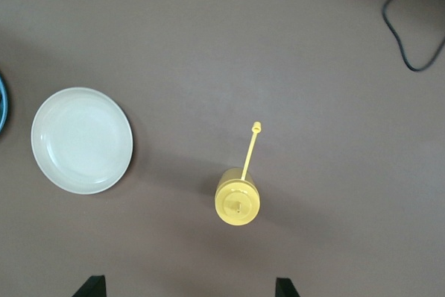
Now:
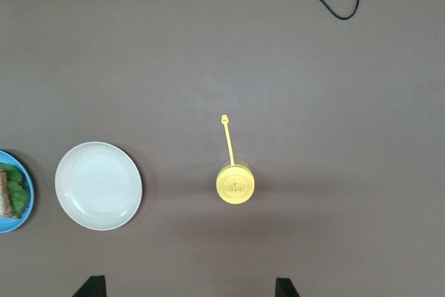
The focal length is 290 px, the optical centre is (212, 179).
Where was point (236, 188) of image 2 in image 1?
[239, 209]
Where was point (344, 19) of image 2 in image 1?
[413, 69]
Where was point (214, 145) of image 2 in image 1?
[225, 147]
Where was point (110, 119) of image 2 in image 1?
[123, 74]
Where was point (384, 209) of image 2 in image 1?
[370, 278]
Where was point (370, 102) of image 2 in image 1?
[402, 166]
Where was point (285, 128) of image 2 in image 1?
[305, 158]
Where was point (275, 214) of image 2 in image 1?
[259, 243]
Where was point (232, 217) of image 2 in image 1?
[214, 229]
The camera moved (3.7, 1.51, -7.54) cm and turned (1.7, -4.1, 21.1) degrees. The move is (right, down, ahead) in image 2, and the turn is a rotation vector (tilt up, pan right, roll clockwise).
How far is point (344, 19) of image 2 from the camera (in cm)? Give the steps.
Match in image 1: (413, 69)
Lens distortion: small
Corrected for the turn = (413, 69) rotated by (-1.7, 4.1, -21.1) degrees = (387, 3)
Disparity in x = 387 − 344 = 43 px
Pixels from centre = 387 − 212 = 175 px
Depth = (focal length × move right − pixels from centre × move ahead) / disparity = (290 × 3.7 − 175 × (-7.54)) / 43 = (1073 − (-1319.5)) / 43 = 2392.5 / 43 = 55.6 cm
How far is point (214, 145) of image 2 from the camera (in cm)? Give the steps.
Match in image 1: (225, 147)
Lens distortion: small
Corrected for the turn = (225, 147) rotated by (-1.7, 4.1, -21.1) degrees = (234, 149)
Disparity in x = 234 − 214 = 20 px
Pixels from centre = 234 − 212 = 22 px
Depth = (focal length × move right − pixels from centre × move ahead) / disparity = (290 × 3.7 − 22 × (-7.54)) / 20 = (1073 − (-165.88)) / 20 = 1238.88 / 20 = 61.9 cm
